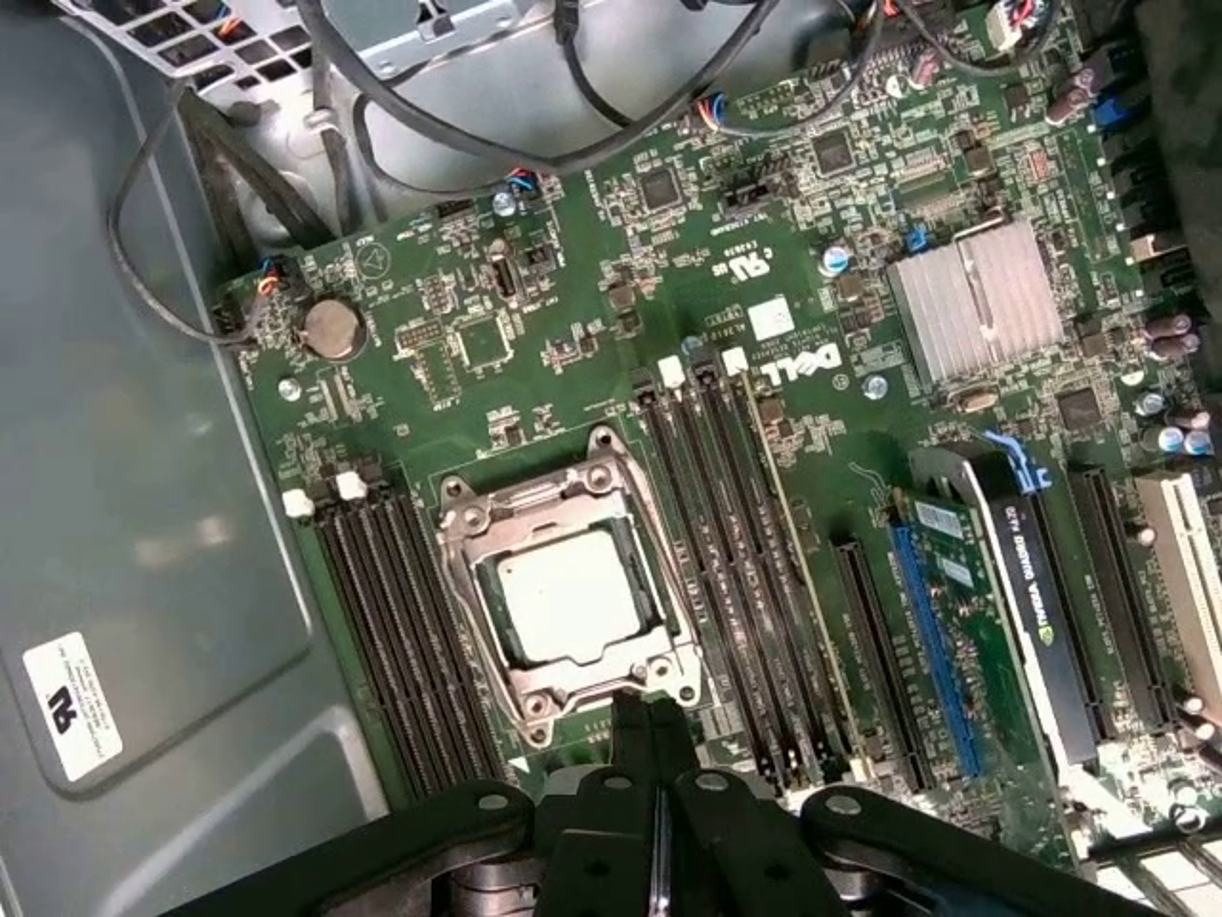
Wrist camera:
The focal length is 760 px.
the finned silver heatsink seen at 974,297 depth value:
25 centimetres.
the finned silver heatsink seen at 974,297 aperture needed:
5 centimetres.
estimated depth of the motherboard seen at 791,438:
26 centimetres.
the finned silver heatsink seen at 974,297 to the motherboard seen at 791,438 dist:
7 centimetres.
